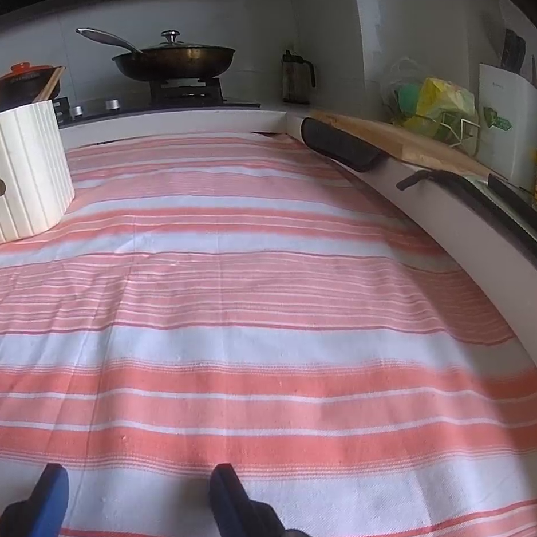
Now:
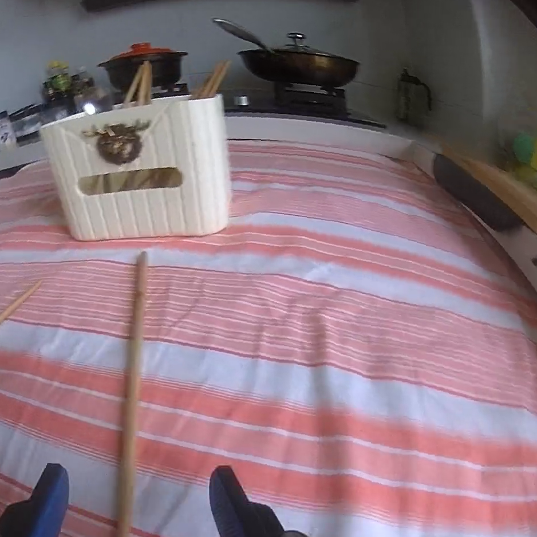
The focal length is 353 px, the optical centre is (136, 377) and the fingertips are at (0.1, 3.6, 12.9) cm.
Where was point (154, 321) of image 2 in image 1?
out of view
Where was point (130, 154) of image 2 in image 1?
out of view
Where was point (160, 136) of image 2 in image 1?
out of view
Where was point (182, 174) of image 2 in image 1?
[5, 182]
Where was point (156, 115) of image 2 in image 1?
out of view
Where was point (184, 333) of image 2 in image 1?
out of view
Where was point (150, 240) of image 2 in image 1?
out of view
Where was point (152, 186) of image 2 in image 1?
out of view
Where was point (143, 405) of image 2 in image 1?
out of view
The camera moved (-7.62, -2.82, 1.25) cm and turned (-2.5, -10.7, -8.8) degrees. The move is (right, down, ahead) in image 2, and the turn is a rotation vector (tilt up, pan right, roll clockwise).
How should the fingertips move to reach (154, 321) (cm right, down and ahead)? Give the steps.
In image 1: out of view, so can't triangulate
Depth ≈ 22.5 cm
Right of the camera = (x − centre x) × depth ÷ focal length = (154 − 136) × 22.5 ÷ 353 = 1.1 cm
Down from the camera = (y − centre y) × depth ÷ focal length = (321 − 377) × 22.5 ÷ 353 = -3.6 cm
From the fingertips = (right, down, depth) − fingertips = (1.1, -3.6, 22.5) − (0.1, 3.6, 12.9) = (1.0, -7.2, 9.6) cm
Between the fingers? no
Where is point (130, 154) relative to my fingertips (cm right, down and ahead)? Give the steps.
In image 1: out of view, so can't triangulate
Depth ≈ 25.1 cm
Right of the camera ≈ -0.4 cm
Down from the camera ≈ -18.6 cm
From the fingertips = (right, down, depth) − fingertips = (-0.4, -18.6, 25.1) − (0.1, 3.6, 12.9) = (-0.5, -22.2, 12.2) cm
Between the fingers? no
